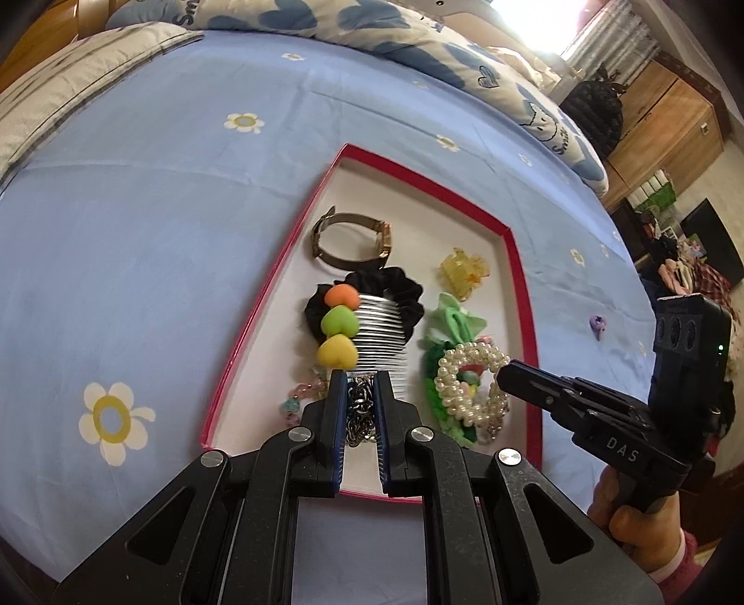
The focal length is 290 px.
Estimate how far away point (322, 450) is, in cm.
7.5
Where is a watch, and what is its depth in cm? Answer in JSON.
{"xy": [381, 227], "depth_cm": 22.0}
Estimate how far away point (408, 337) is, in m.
0.180
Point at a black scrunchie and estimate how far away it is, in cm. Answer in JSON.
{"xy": [391, 280], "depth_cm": 19.8}
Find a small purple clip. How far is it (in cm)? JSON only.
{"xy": [598, 324], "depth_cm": 34.0}
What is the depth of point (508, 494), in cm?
5.1
